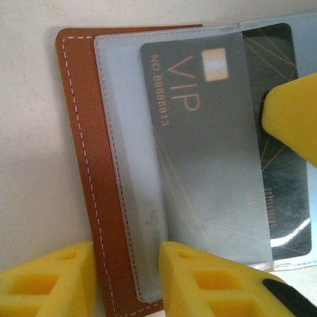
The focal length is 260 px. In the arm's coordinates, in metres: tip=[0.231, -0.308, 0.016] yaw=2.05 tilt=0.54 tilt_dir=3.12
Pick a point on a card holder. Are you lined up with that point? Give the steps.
Card holder: pixel (84, 132)
Where the gripper would land: (127, 254)
Gap right in the image ≈ -0.015 m
Gap up in the image ≈ 0.043 m
Image right, in the arm's axes = (cos(yaw), sin(yaw)) = (cos(2.05), sin(2.05)) = (-0.461, 0.887)
Image up, in the arm's axes = (-sin(yaw), cos(yaw)) = (-0.887, -0.461)
Move = gap right × image right + gap up × image up = -0.015 × (-0.461, 0.887) + 0.043 × (-0.887, -0.461) = (-0.031, -0.033) m
Goal = tip + move = (0.231, -0.308) + (-0.031, -0.033) = (0.200, -0.341) m
Length of the move = √((-0.031)² + (-0.033)²) = 0.045 m
Lined up (within 0.02 m)? 0.045 ≥ 0.02, so no
